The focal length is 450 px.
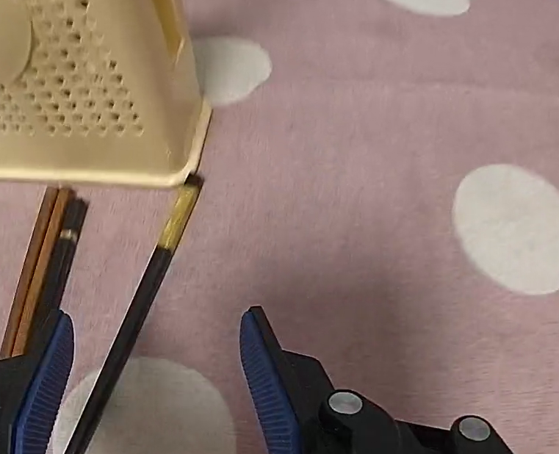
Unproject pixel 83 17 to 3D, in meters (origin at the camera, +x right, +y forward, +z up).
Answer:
(-0.062, 0.127, 0.070)

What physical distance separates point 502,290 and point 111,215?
180 millimetres

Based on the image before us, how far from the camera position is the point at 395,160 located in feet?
0.70

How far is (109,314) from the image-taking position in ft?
0.57

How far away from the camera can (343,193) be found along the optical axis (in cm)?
20.3

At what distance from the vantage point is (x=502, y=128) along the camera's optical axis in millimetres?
221

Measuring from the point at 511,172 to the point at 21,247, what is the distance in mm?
246

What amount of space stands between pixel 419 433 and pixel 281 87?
0.653ft

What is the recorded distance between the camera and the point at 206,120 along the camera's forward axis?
0.23m

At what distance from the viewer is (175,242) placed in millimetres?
189

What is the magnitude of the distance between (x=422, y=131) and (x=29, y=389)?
0.680 feet

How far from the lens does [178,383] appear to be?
16.0 centimetres

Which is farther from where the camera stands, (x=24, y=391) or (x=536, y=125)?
(x=536, y=125)

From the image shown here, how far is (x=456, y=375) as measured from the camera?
15.7 centimetres

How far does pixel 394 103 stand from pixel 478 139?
49mm

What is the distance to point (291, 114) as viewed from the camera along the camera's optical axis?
0.757 ft

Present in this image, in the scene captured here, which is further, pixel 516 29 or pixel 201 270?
pixel 516 29

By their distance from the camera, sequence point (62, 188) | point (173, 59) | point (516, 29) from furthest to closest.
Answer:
point (516, 29)
point (62, 188)
point (173, 59)

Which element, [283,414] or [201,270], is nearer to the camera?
[283,414]

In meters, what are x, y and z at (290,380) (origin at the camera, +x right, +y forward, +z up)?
(0.003, 0.091, -0.032)

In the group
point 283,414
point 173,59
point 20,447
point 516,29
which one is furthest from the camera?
point 516,29

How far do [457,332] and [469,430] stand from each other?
9.5 centimetres

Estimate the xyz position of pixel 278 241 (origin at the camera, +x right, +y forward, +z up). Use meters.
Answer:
(0.000, 0.192, -0.006)
